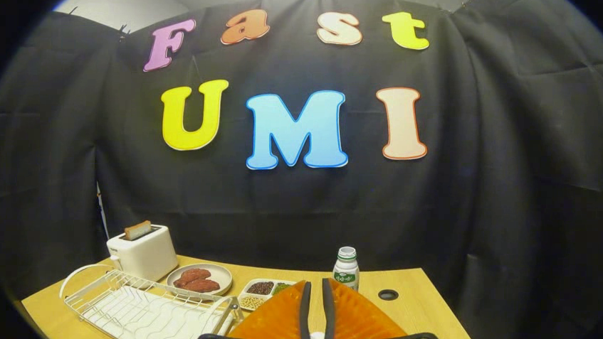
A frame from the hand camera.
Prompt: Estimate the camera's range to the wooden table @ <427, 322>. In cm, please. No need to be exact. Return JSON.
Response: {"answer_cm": 35}

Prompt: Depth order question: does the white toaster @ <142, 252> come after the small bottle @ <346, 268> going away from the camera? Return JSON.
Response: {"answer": true}

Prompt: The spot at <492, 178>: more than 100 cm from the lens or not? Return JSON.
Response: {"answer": false}

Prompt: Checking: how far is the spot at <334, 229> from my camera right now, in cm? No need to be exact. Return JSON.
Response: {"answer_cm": 77}

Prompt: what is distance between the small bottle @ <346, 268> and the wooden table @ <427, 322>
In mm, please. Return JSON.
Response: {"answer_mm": 250}

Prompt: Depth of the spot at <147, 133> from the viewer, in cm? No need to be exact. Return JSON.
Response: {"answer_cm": 81}

